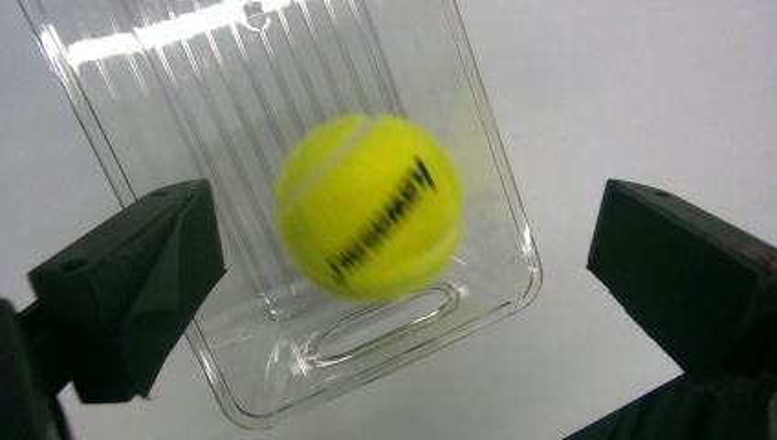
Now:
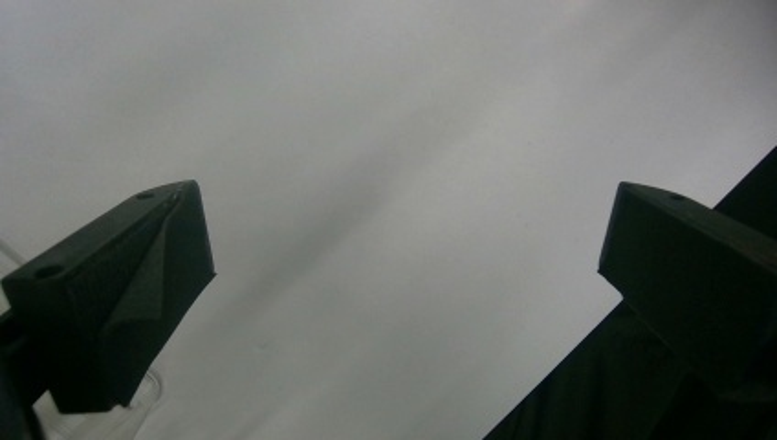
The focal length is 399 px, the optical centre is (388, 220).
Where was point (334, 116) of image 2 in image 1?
[639, 76]
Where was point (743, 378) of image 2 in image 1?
on the gripper
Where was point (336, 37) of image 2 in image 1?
[661, 18]
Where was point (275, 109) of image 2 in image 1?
[604, 55]
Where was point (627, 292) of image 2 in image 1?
on the gripper
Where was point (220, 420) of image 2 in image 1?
[476, 286]
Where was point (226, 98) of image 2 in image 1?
[576, 34]
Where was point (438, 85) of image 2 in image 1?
[714, 81]
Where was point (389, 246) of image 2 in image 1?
hidden
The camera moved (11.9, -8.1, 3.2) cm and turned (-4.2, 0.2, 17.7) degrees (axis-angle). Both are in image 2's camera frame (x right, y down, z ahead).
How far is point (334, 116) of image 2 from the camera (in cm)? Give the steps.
Match in image 1: (639, 76)
Lens distortion: small
Corrected for the turn = (639, 76) rotated by (4.2, -0.2, -17.7) degrees = (584, -30)
Disparity in x = 584 - 334 = 250 px
Pixels from centre = 584 - 388 = 196 px
Depth = (focal length · move right - pixels from centre · move ahead) / disparity = (399 · 11.9 - 196 · 3.2) / 250 = (4748.1 - 627.2) / 250 = 4120.9 / 250 = 16.5 cm
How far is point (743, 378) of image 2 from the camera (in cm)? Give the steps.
Match in image 1: it moves with the camera, so can't triangulate
Estimated depth ≈ 6.0 cm
